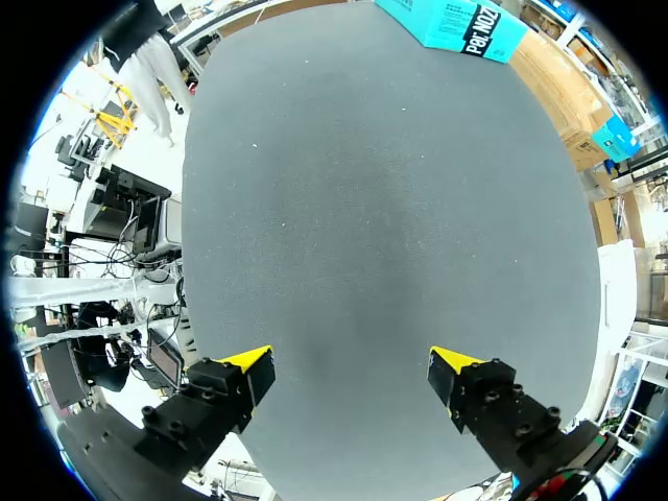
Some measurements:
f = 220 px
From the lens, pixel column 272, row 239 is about 9.1 inches away.
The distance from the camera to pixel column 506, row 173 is 8.8 inches.
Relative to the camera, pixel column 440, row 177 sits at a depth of 8.9 inches.
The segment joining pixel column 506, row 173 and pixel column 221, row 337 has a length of 17.0 inches.
